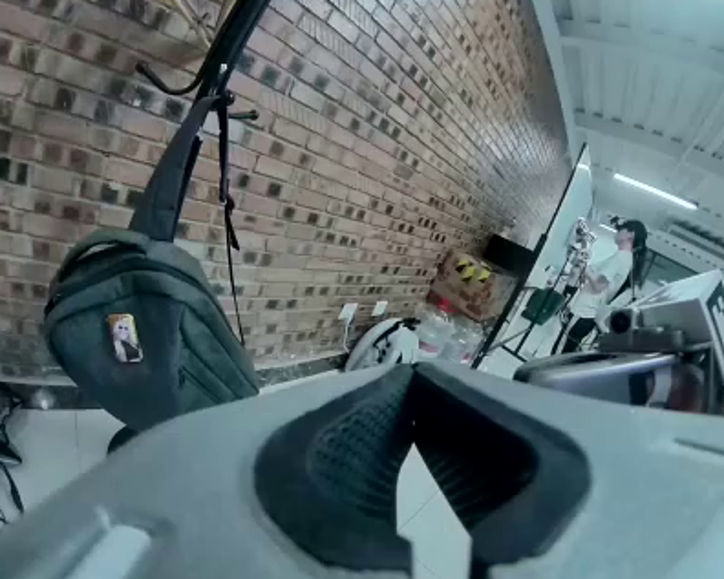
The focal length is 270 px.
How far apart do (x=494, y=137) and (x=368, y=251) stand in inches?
43.40

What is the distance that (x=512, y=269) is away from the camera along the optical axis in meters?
1.978

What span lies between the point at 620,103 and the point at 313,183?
3.371 metres

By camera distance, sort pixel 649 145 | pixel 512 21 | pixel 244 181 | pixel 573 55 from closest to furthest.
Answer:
pixel 244 181, pixel 512 21, pixel 573 55, pixel 649 145

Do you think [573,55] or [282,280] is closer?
[282,280]

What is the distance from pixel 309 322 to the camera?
125.1 cm

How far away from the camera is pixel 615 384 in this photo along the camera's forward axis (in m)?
0.116

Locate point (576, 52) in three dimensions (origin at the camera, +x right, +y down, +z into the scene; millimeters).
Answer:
(1906, -2137, 1439)

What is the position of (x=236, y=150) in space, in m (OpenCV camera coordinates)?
(-0.357, -0.364, 0.681)

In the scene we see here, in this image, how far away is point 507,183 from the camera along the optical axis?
1831mm

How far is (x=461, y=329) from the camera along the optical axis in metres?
1.558

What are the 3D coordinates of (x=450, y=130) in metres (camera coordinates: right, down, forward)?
(0.412, -0.766, 1.135)

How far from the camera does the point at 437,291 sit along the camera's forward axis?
5.796 ft

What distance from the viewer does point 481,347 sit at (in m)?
1.595

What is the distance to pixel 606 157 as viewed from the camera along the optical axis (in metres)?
2.788

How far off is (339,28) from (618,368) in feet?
3.211

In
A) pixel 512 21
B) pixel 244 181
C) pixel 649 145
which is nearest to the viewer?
pixel 244 181

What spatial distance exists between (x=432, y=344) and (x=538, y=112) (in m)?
1.972

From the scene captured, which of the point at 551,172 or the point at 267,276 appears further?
the point at 551,172

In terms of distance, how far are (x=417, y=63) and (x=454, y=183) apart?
27.88 inches

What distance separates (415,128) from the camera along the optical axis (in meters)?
1.006

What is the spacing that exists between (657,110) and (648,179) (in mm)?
1763

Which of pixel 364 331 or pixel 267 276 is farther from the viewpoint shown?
pixel 364 331
